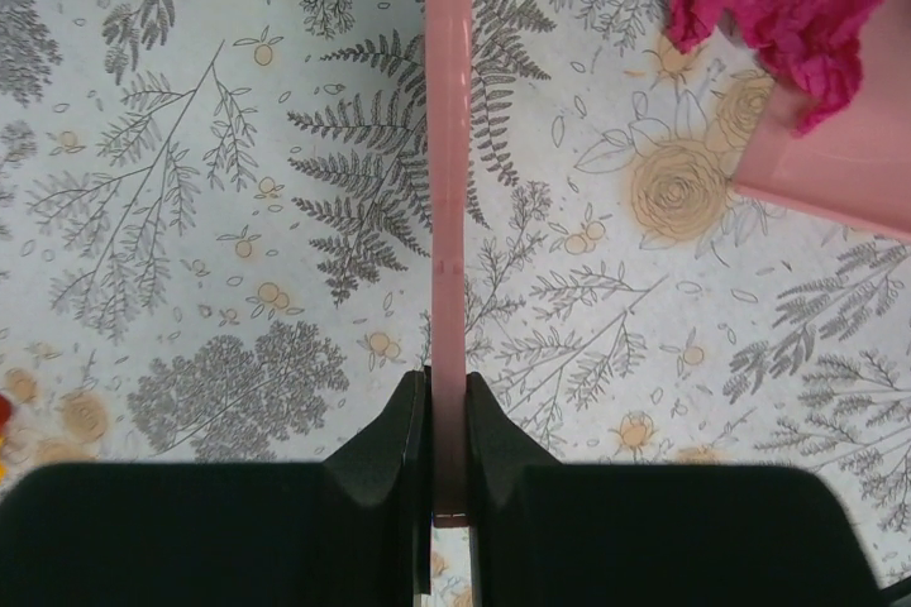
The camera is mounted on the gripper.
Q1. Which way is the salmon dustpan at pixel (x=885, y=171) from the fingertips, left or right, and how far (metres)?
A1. Right: 0.178 metres.

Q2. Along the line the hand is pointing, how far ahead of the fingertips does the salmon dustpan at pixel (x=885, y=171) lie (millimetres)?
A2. 104 millimetres.

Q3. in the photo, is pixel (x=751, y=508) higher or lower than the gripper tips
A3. Lower.

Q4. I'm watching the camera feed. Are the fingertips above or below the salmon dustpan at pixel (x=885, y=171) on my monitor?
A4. Below.

